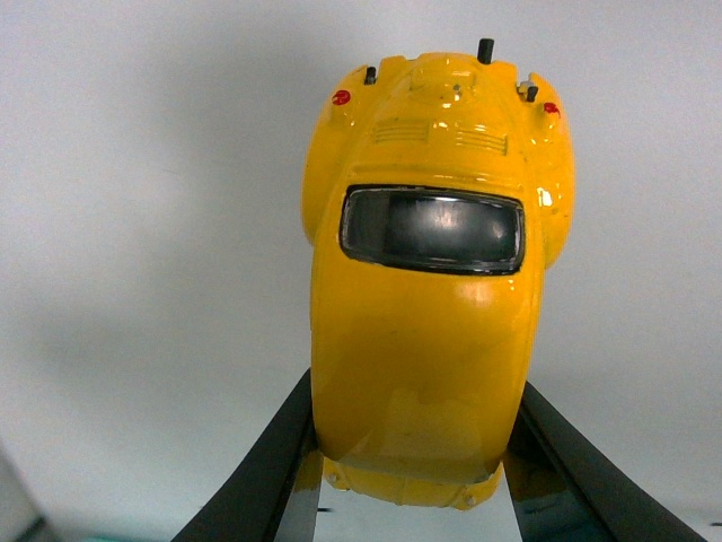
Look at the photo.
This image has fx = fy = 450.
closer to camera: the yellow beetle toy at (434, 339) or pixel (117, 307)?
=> Closer: the yellow beetle toy at (434, 339)
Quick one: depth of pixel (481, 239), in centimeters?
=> Estimated at 6.4 cm.
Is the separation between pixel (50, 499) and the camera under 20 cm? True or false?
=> False
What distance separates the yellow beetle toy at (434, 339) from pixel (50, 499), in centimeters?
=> About 32.2 cm apart.
